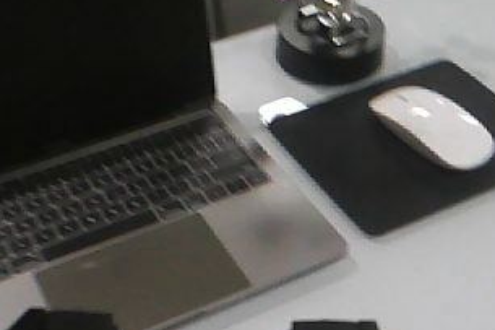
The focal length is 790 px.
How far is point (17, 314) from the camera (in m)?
0.550
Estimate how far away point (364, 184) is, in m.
0.650
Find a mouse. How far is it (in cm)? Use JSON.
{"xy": [430, 122], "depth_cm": 67.2}
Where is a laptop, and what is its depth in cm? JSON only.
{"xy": [13, 38], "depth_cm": 61.1}
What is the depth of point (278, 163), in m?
0.677
